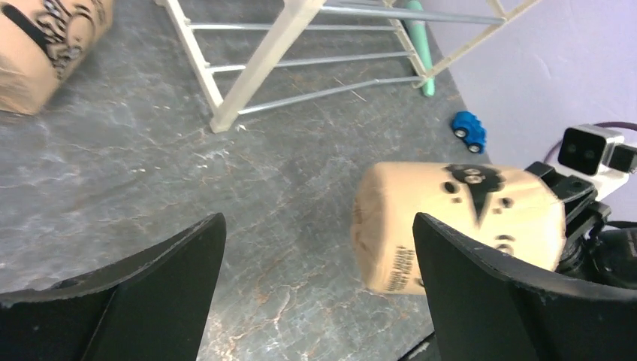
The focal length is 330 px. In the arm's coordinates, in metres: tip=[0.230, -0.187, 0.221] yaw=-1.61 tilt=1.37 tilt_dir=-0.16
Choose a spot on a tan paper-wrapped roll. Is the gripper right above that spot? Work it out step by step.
Tan paper-wrapped roll: pixel (492, 201)
Going straight down, the gripper lands at: (204, 283)
Error right in the picture ≈ 0.123 m
Error up in the picture ≈ 0.032 m
Picture right, in the arm's axes = (cos(yaw), sin(yaw)) = (cos(-1.61), sin(-1.61)) = (-0.039, -0.999)
Picture up, in the arm's axes = (-sin(yaw), cos(yaw)) = (0.999, -0.039)
Move = error right · picture right + error up · picture up = 0.123 · (-0.039, -0.999) + 0.032 · (0.999, -0.039) = (0.027, -0.124) m
Goal = tip + move = (0.230, -0.187) + (0.027, -0.124) = (0.257, -0.311) m
Distance to move = √(0.027² + (-0.124)²) = 0.127 m
Lined up (within 0.02 m)? 0.127 ≥ 0.02, so no
